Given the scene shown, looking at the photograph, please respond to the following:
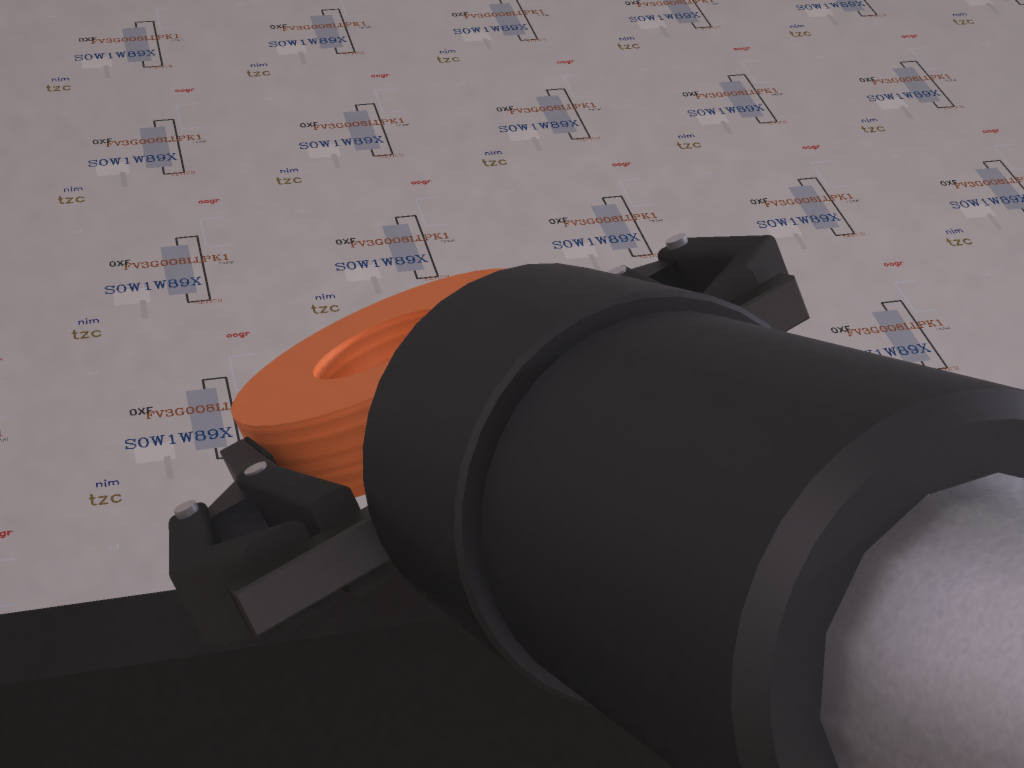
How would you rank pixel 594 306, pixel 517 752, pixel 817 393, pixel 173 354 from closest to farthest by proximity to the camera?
pixel 817 393, pixel 594 306, pixel 517 752, pixel 173 354

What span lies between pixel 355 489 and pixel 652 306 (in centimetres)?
10.9

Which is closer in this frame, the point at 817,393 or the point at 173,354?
the point at 817,393

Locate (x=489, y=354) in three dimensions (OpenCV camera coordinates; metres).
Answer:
(-0.003, -0.004, 0.261)

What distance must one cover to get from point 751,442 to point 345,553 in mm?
115

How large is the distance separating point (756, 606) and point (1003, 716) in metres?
0.032

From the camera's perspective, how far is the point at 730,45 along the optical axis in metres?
2.597

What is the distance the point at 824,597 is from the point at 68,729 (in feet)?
0.777

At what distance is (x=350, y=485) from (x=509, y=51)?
225.1cm

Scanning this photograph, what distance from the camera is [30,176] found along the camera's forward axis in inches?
87.18

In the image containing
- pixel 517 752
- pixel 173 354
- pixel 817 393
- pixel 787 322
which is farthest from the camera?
pixel 173 354

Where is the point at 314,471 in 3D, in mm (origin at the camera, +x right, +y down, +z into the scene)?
(-40, 18, 351)

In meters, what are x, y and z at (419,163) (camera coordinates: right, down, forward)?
(-0.123, -0.294, 2.295)

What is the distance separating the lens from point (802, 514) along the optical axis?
0.183 m

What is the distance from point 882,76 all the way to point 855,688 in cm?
247.9

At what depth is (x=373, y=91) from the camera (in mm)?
2429

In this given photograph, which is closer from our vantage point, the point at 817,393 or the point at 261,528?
the point at 817,393

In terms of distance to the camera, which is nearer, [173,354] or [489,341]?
[489,341]

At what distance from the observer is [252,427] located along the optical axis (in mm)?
357

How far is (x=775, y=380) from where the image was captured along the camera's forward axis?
20.9 cm

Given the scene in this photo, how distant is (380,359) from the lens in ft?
1.284

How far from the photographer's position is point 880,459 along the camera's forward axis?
0.604 ft

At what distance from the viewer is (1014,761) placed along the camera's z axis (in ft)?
0.512
